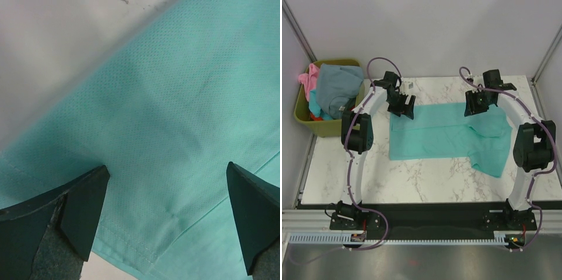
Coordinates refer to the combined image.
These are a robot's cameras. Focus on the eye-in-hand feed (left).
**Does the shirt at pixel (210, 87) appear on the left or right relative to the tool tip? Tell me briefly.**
From what I can see, right.

